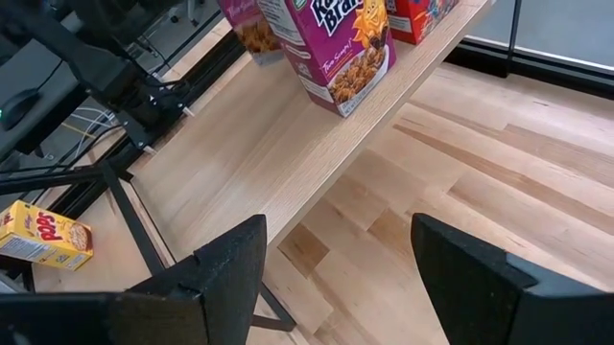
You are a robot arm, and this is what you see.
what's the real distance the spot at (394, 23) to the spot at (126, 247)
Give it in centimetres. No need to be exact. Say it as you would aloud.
Fifty-two centimetres
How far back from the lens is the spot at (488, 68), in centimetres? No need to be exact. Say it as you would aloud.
Forty-one centimetres
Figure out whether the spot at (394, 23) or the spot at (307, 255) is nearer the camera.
The spot at (394, 23)
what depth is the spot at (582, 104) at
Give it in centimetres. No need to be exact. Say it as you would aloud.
Thirty-four centimetres
